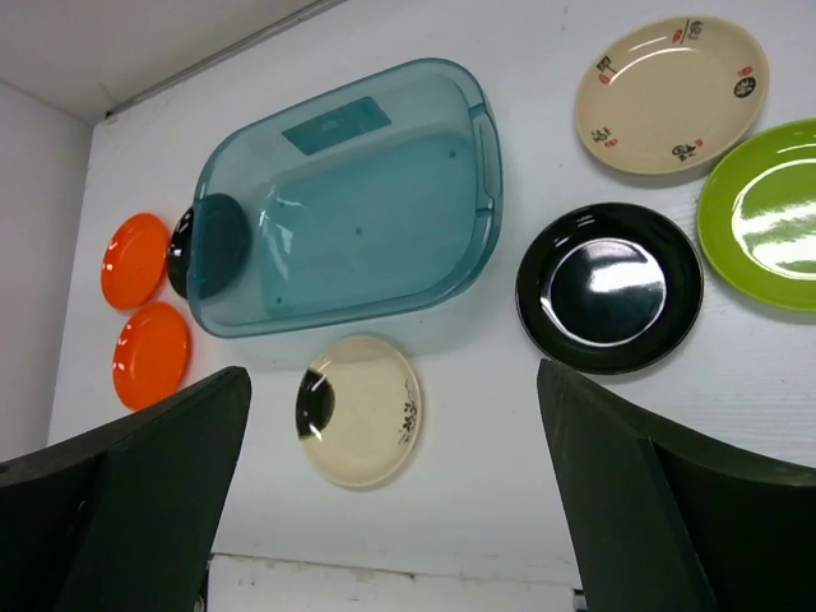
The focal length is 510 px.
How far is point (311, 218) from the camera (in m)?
0.616
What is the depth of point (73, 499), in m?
0.072
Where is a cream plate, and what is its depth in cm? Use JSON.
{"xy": [676, 92], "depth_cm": 44.4}
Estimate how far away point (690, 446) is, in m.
0.082
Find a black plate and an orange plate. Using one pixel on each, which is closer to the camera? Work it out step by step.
Black plate: at (610, 279), depth: about 43.3 cm
Orange plate: at (137, 247), depth: about 76.0 cm
Depths: 43.3 < 76.0
Closer: black plate
